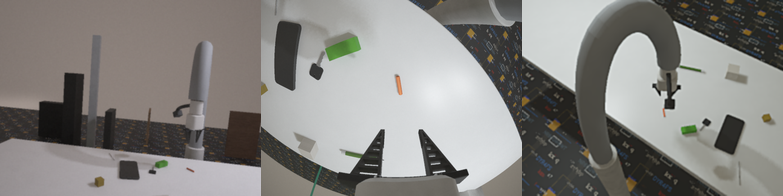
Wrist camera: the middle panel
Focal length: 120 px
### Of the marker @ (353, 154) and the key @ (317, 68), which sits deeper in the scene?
marker

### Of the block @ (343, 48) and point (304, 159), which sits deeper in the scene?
point (304, 159)

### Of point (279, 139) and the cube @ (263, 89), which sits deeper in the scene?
point (279, 139)

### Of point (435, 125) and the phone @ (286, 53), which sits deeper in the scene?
point (435, 125)

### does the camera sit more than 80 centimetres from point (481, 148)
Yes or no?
no

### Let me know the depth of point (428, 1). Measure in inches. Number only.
26.8

